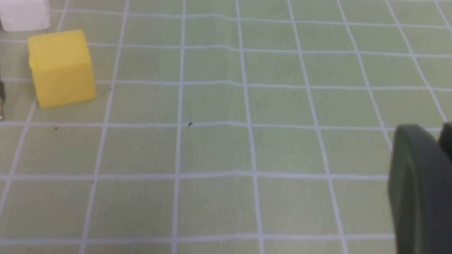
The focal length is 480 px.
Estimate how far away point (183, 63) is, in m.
0.37
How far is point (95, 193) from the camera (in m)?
0.28
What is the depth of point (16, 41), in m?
0.37
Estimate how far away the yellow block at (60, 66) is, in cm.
32.5
